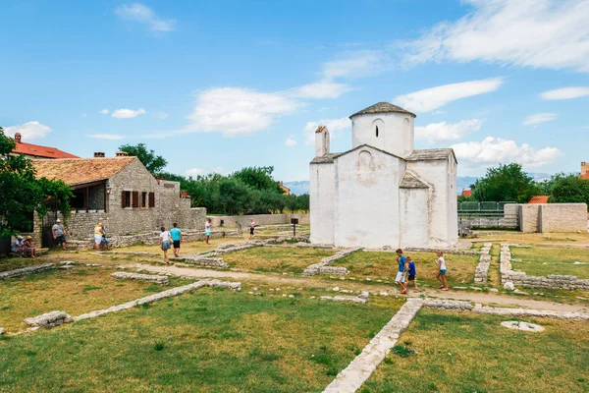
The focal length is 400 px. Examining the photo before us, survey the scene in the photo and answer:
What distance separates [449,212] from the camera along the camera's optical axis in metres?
24.9

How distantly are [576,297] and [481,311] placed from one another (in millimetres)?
4260

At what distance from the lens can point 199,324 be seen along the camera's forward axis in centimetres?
896

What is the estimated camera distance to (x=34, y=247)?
19484 mm

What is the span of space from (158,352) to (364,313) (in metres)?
5.10

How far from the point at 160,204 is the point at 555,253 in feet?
90.5

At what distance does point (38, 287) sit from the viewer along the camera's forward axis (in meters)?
12.8

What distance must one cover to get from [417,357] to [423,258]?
12.2 m

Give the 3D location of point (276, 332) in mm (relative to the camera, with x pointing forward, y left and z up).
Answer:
(8555, 390, -2921)

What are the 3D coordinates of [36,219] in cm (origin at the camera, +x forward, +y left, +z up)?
(2161, 1398, -125)

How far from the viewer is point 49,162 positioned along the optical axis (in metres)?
30.2

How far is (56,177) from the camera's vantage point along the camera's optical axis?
90.0 ft

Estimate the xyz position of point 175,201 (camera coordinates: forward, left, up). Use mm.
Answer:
(35188, 10539, -477)

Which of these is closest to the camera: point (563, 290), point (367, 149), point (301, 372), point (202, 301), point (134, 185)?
point (301, 372)

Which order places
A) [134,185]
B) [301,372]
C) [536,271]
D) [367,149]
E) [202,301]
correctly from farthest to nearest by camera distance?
[134,185] > [367,149] > [536,271] > [202,301] > [301,372]

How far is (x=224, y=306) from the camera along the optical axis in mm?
10648

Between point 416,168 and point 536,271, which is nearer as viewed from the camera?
point 536,271

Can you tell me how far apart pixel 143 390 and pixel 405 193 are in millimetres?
19978

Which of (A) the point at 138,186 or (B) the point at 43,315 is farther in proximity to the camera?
(A) the point at 138,186

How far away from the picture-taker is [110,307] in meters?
10.5

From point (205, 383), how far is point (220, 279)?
8.47m

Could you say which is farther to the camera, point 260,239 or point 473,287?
point 260,239

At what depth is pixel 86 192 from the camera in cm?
2606
